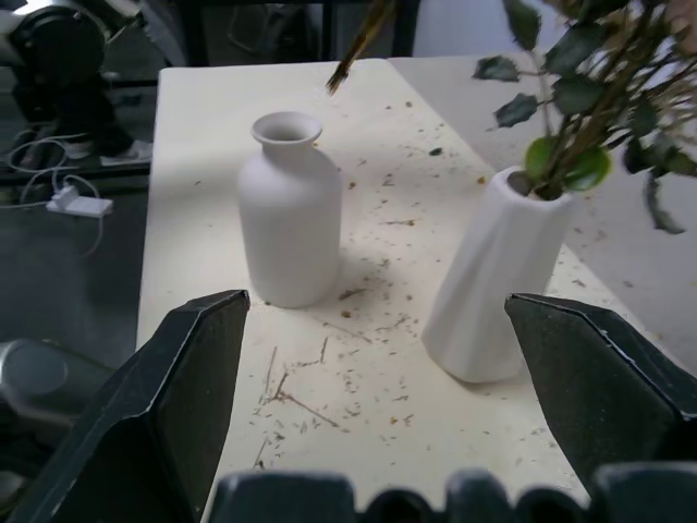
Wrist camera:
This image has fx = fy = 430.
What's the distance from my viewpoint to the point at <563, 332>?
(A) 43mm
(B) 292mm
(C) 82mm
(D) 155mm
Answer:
(C)
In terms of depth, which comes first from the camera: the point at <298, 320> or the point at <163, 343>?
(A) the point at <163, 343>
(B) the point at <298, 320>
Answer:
(A)
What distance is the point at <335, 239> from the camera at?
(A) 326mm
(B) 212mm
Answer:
(A)
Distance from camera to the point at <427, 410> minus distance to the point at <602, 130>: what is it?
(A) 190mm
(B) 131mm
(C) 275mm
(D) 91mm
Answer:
(D)
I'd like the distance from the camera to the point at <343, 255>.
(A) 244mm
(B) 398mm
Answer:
(B)
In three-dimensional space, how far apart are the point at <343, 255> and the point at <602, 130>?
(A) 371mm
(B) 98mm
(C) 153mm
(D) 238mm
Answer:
(D)
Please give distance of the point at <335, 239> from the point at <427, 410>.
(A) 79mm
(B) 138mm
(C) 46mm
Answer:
(B)
